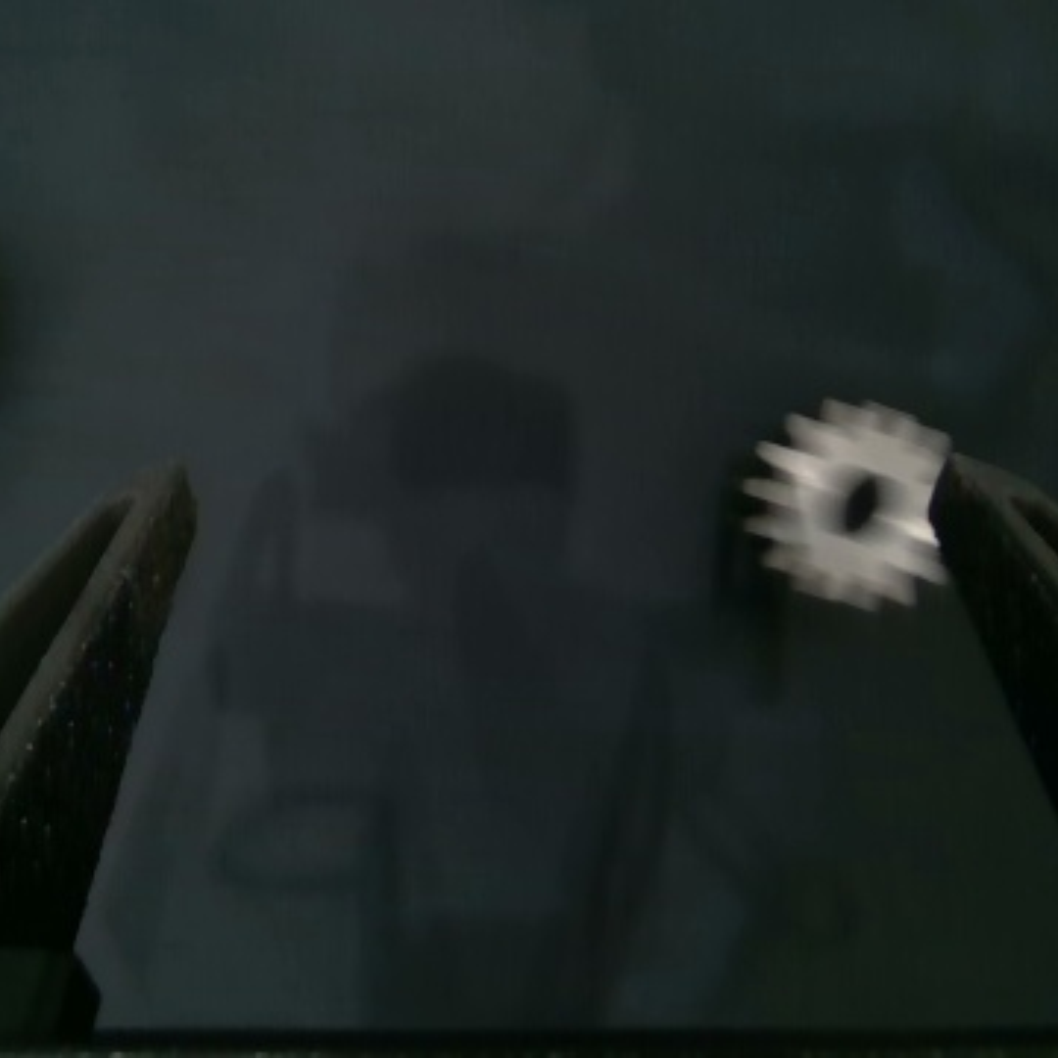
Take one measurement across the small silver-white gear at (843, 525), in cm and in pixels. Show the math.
True size ≈ 4.3 cm
Edge pixels: (840, 597), (849, 406)
Size in pixels = sqrt((849 - 840)^2 + (597 - 406)^2) = 191 px
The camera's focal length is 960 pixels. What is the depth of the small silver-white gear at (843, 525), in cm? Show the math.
Depth = focal length * true size / size in pixels = 960 * 4.3 / 191 = 21.6 cm
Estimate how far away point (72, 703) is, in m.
0.088
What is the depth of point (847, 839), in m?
0.233
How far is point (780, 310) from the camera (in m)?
0.215
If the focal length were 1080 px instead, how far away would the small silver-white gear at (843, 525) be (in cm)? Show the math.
Depth = focal length * true size / size in pixels = 1080 * 4.3 / 191 = 24.3 cm
